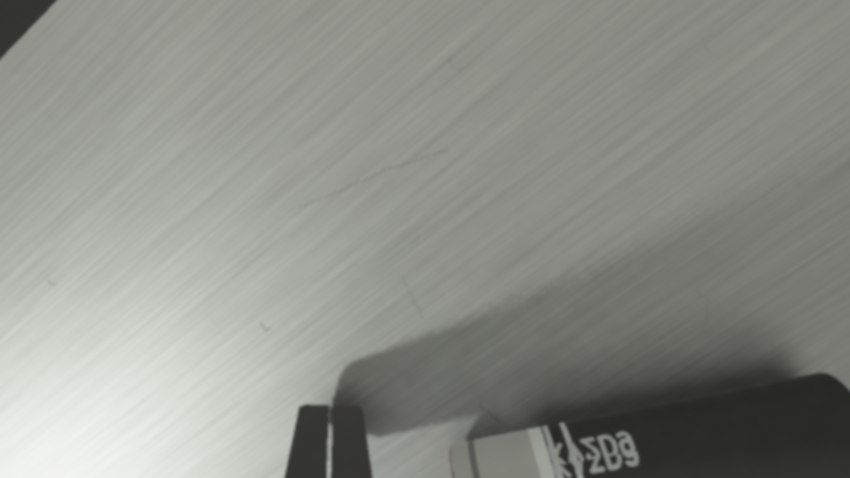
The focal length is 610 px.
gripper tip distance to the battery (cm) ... 4.6
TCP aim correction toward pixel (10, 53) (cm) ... left 5.2, up 5.2
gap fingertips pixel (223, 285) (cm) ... 2.8
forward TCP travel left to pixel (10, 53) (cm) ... 2.8
